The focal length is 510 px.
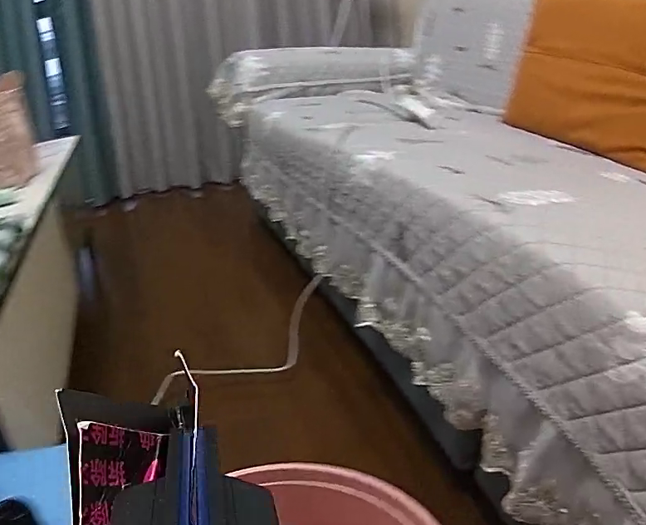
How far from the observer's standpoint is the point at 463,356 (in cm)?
62.8

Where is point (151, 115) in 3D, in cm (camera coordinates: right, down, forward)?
(-69.6, -64.2, 202.2)

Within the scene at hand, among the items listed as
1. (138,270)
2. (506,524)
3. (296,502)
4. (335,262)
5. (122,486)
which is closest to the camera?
(122,486)

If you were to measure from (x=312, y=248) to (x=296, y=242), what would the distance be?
0.139 metres

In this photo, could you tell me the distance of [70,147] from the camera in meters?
1.127

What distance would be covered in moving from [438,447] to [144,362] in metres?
0.611

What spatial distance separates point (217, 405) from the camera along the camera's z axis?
880 millimetres

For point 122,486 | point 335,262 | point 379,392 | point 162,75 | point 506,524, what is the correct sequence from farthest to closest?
point 162,75 → point 335,262 → point 379,392 → point 506,524 → point 122,486

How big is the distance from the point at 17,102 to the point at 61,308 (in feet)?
1.341

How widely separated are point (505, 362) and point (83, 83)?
1.922m

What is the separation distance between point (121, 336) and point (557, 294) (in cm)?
93.8

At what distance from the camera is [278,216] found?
1.379 m

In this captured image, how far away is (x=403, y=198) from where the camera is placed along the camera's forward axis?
0.743 metres

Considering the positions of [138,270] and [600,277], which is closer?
[600,277]

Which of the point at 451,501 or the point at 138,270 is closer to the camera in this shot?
the point at 451,501

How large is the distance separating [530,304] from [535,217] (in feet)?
0.400

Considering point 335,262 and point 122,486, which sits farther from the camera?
point 335,262

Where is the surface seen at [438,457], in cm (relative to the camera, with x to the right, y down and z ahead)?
(19.9, 30.4, 77.4)

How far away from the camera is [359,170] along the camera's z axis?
868mm

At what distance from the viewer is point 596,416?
414 mm

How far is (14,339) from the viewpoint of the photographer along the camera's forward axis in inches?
17.24

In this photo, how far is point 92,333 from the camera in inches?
43.07

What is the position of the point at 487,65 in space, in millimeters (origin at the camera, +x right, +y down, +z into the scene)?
(533, -601, 1437)
